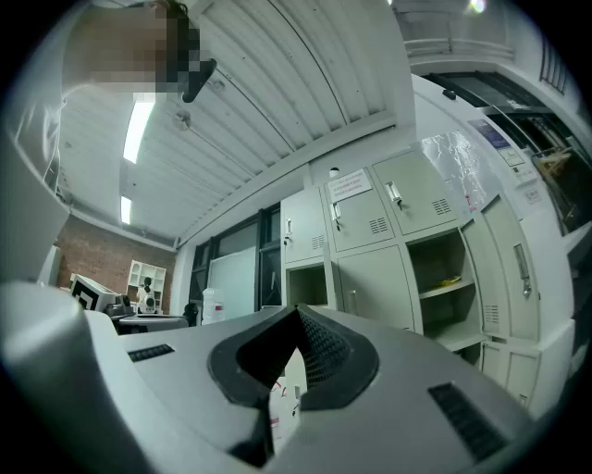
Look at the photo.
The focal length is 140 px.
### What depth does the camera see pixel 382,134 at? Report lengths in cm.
116.8 centimetres.

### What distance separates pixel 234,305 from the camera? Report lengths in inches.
The depth is 79.1 inches.

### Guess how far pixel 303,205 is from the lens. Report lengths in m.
0.830 metres, roughly.

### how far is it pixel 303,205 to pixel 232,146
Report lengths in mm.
I get 1422 millimetres.

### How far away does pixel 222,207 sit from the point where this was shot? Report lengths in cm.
237.7 centimetres from the camera.

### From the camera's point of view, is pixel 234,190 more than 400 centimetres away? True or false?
false

